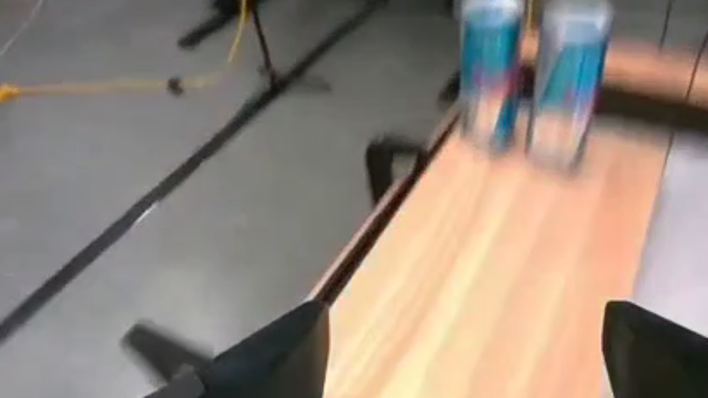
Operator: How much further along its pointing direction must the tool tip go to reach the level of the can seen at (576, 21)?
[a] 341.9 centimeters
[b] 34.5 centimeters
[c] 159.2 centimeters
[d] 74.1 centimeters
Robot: [b] 34.5 centimeters
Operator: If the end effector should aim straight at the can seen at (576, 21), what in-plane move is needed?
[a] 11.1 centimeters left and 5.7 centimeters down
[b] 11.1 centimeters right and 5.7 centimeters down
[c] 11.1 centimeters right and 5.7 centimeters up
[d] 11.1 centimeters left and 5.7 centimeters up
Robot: [c] 11.1 centimeters right and 5.7 centimeters up
